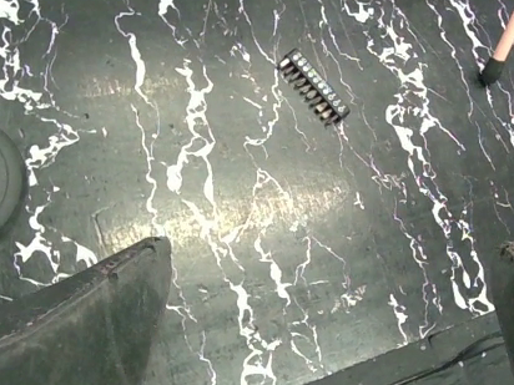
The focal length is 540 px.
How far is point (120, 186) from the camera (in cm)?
41.3
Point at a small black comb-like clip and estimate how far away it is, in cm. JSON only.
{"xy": [301, 75], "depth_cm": 49.5}
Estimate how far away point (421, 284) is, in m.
0.487
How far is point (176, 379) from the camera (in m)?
0.391
